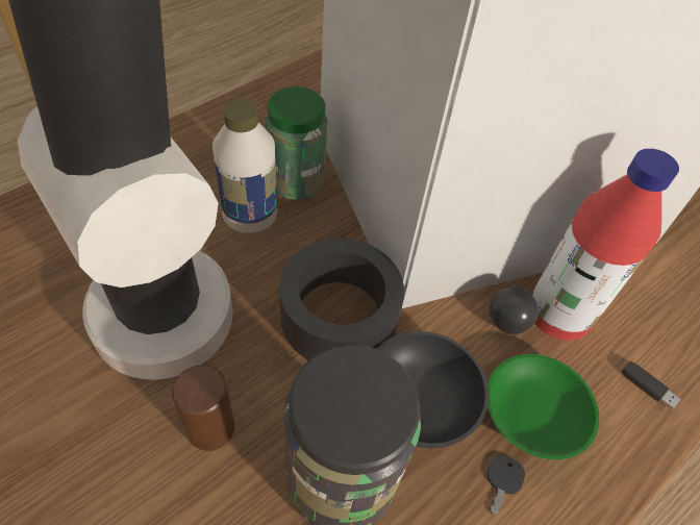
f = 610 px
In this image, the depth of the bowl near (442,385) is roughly 527 mm.
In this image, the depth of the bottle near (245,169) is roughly 546 mm.
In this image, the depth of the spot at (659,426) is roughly 524 mm.
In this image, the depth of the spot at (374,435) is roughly 349 mm.
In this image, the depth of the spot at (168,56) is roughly 2134 mm.
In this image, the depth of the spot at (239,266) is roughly 593 mm.
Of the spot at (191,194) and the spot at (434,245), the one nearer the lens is the spot at (191,194).
